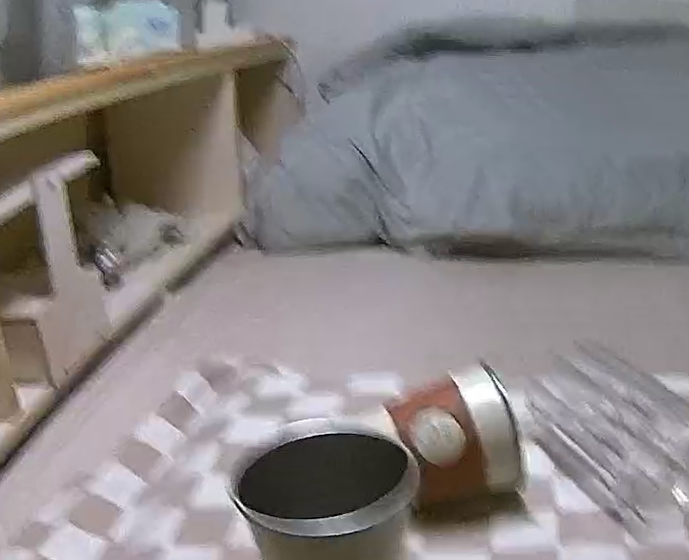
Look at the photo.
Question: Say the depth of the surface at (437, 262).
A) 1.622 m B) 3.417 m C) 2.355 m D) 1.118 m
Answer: D

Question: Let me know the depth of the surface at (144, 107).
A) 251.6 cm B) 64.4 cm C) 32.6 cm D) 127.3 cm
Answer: D

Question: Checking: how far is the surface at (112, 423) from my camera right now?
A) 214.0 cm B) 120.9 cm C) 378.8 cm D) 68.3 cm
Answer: D

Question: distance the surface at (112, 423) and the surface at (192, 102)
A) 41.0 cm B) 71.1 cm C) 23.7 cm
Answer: B

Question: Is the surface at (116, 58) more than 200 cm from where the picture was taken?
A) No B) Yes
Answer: A

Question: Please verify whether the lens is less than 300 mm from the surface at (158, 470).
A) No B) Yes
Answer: A

